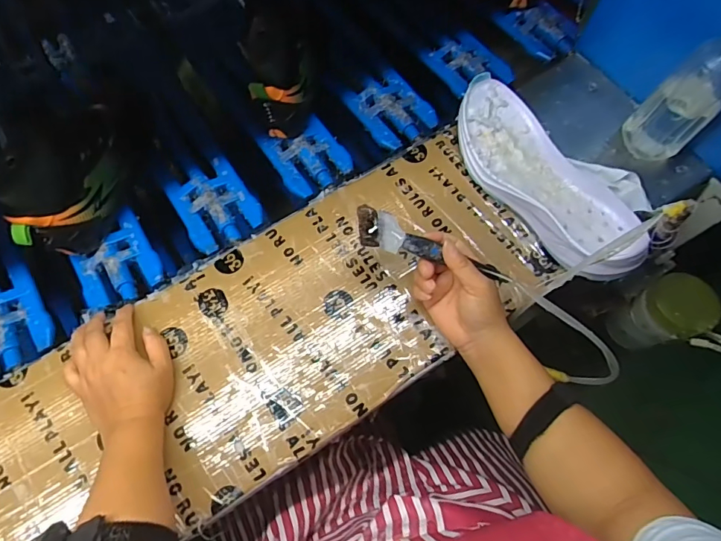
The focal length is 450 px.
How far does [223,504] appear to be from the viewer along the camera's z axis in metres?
0.422

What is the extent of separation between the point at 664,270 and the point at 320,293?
451mm

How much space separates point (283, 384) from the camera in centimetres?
46.2

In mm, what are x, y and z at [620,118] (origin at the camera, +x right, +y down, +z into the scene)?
(338, -197, 598)

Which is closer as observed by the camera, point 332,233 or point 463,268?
point 463,268

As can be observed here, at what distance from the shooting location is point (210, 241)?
1.857 feet

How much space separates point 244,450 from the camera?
0.438 m

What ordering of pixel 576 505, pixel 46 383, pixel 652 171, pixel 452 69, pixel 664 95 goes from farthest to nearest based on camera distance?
1. pixel 452 69
2. pixel 652 171
3. pixel 664 95
4. pixel 46 383
5. pixel 576 505

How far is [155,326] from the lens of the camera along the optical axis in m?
0.477

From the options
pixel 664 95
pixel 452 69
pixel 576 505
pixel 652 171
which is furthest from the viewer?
pixel 452 69

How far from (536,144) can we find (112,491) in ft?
1.817

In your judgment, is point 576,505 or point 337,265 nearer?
point 576,505

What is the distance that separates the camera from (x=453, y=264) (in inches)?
16.97

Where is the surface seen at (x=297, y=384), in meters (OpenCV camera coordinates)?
(-0.065, 0.118, 0.462)

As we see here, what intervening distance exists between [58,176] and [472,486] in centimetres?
59.9

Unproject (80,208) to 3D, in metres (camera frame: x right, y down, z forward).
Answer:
(-0.318, -0.070, 0.503)

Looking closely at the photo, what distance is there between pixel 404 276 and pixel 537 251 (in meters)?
0.155

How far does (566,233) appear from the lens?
1.604 feet

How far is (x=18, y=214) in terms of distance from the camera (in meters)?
0.447

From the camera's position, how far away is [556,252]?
20.01 inches

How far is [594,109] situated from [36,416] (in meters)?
0.746

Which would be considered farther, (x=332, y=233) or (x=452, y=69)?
(x=452, y=69)

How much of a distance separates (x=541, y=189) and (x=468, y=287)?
7.14 inches
